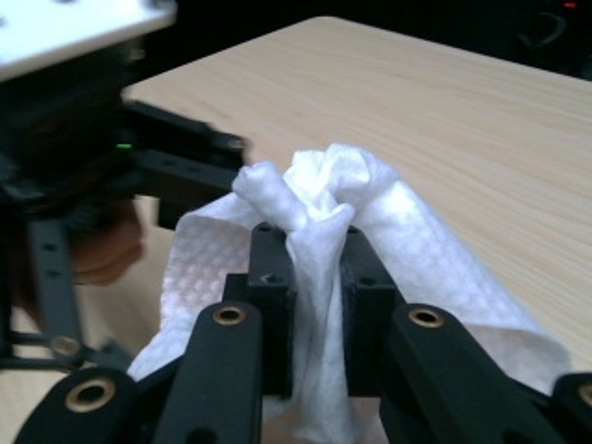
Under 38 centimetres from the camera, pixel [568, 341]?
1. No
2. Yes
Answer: 2. Yes
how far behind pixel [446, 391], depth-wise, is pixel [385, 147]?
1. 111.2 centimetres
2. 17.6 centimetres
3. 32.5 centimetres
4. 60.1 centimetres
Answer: 3. 32.5 centimetres
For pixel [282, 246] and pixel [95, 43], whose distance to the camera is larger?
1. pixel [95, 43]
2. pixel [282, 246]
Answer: 1. pixel [95, 43]
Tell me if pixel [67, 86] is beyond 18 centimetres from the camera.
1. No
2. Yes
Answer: 1. No
